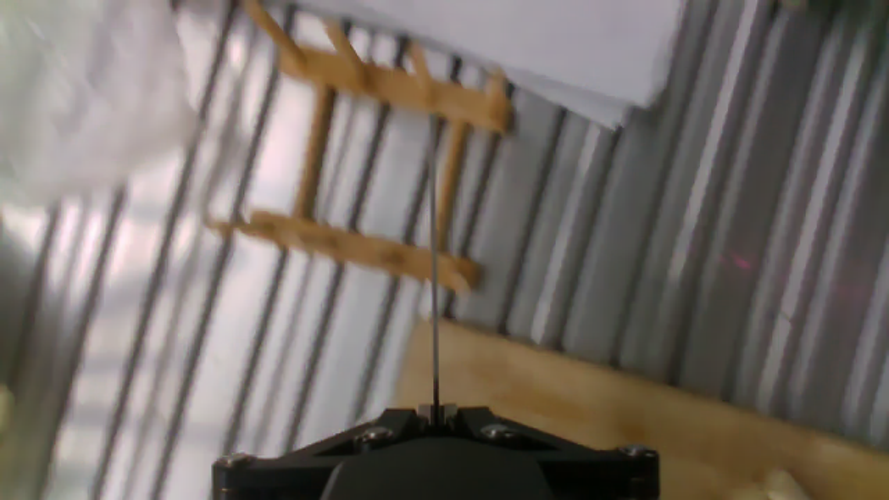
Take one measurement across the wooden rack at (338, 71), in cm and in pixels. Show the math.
Real size ≈ 13.1 cm
Edge pixels: (332, 258), (379, 67)
Size in the image = √((379 - 332)² + (258 - 67)²) = 197 px
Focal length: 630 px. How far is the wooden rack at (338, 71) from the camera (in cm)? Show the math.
Distance = focal length × real size / size in the image = 630 × 13.1 / 197 = 41.9 cm
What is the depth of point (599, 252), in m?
0.427
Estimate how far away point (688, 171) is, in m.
0.426
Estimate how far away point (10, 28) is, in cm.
35.4
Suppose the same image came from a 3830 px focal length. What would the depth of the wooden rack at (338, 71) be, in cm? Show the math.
Distance = focal length × real size / size in the image = 3830 × 13.1 / 197 = 254.7 cm
